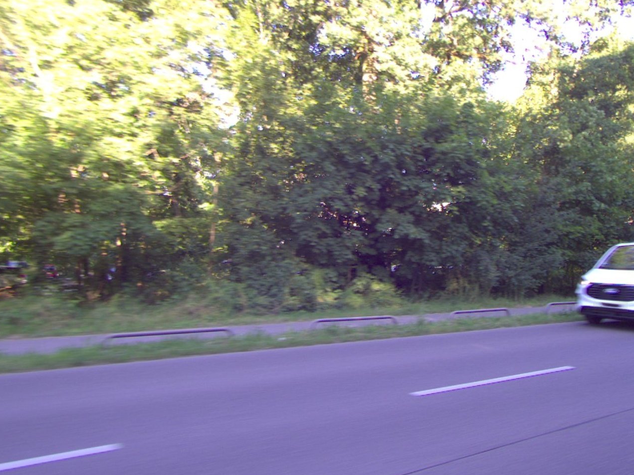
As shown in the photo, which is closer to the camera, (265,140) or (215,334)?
(215,334)

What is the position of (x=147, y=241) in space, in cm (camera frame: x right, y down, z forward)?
(-497, 11, 1432)

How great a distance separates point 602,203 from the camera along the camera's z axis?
2085 cm

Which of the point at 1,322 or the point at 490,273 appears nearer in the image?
the point at 1,322

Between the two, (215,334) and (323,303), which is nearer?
(215,334)

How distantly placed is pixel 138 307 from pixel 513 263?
43.6 ft

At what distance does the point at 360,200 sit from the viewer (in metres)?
15.3

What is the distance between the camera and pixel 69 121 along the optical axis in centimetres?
1205

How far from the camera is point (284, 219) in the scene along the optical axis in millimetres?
16429

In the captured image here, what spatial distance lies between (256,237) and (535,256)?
34.6 ft

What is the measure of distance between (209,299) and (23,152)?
532cm

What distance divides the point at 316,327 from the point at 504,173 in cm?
1192

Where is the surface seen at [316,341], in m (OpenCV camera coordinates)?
(-0.02, 1.64, 8.01)

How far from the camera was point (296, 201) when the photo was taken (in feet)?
48.2

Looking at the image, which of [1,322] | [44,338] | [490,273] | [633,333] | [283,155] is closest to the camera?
[44,338]

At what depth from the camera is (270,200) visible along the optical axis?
14937 mm

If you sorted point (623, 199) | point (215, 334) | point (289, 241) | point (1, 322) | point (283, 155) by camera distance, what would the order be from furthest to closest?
1. point (623, 199)
2. point (283, 155)
3. point (289, 241)
4. point (1, 322)
5. point (215, 334)

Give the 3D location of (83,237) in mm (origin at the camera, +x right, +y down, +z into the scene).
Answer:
(-5465, -11, 11411)

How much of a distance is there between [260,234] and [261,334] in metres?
6.97

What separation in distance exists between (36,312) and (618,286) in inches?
524

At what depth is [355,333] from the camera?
8880 mm

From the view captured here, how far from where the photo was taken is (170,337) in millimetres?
7632

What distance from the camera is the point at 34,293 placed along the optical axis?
40.2 feet
